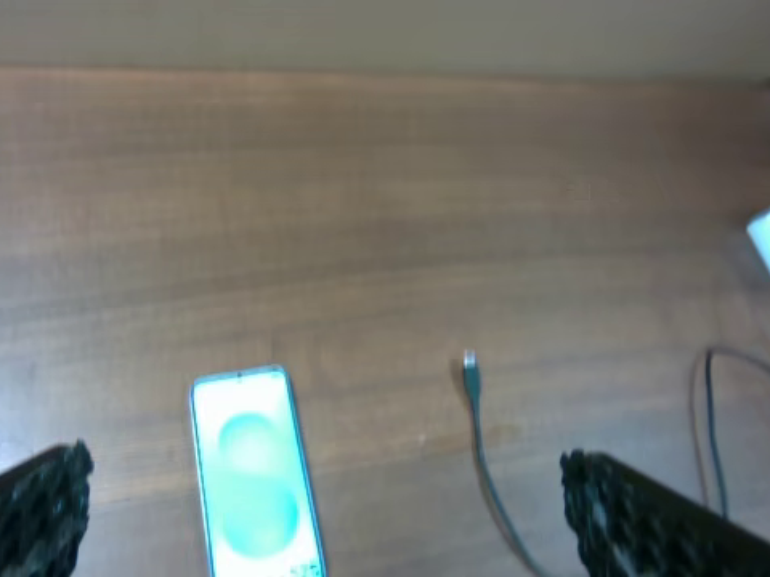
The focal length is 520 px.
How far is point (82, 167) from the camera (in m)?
0.428
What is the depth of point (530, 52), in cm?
56.2
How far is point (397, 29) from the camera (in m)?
0.501
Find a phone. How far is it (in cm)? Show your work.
Position in the image: (262, 534)
Endpoints: (200, 486), (307, 469)
Apparent span = sqrt((307 - 200)**2 + (486 - 469)**2) = 108 px
Actual span ~ 7.2 cm
Distance = focal length * actual span / apparent span = 520 * 7.2 / 108 = 34.7 cm
